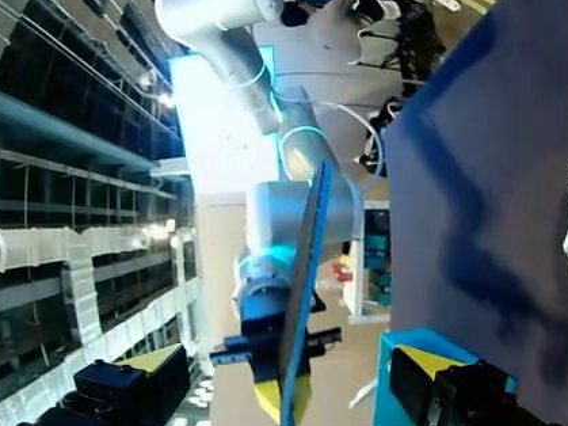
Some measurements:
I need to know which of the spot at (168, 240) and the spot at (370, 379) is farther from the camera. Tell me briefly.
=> the spot at (168, 240)
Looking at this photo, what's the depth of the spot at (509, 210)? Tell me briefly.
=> Looks like 0.37 metres.
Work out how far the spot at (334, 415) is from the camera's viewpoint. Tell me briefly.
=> About 2.03 metres.
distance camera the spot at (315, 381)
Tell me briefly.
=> Close to 2.34 metres.
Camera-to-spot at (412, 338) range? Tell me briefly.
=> That's 0.58 metres.
